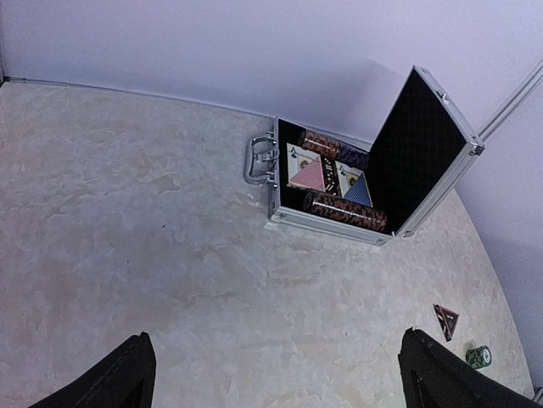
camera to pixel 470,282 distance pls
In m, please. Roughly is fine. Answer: Approx. 0.54 metres.
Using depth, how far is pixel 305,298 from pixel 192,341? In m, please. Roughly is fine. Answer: Approx. 0.15 metres.
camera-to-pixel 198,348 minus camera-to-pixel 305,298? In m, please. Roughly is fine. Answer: Approx. -0.09 metres.
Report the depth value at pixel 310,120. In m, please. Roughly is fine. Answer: Approx. 0.62 metres.
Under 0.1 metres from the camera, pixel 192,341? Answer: No.
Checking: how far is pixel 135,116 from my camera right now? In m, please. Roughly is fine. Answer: Approx. 0.43 metres.
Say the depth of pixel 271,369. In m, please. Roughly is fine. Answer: Approx. 0.29 metres.
